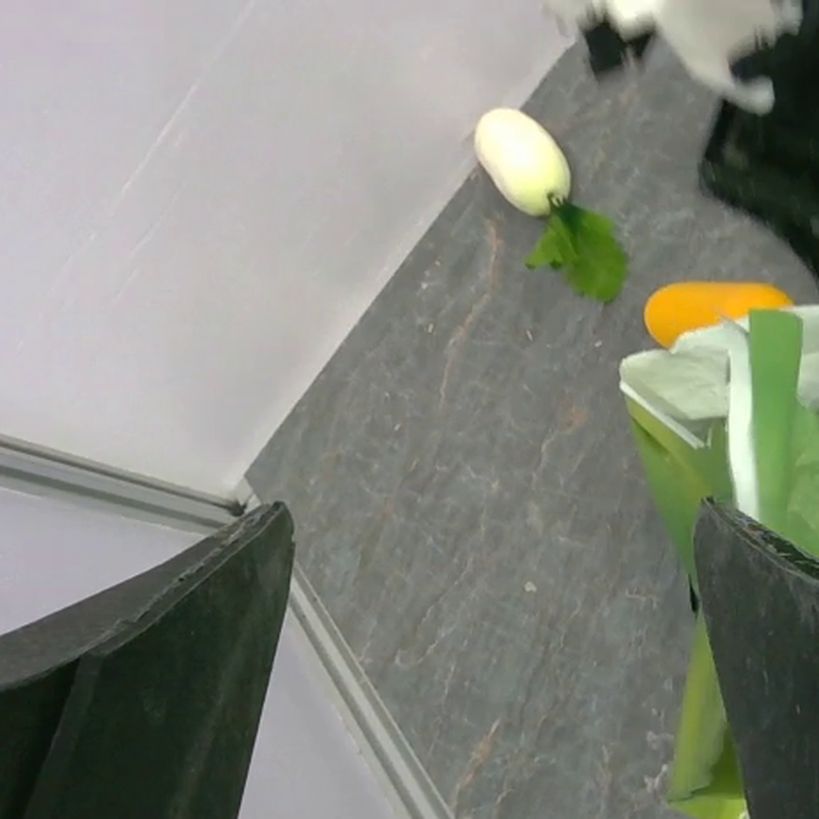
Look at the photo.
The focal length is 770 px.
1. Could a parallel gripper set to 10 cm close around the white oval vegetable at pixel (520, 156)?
Yes
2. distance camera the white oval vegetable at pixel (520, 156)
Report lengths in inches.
Roughly 24.3 in
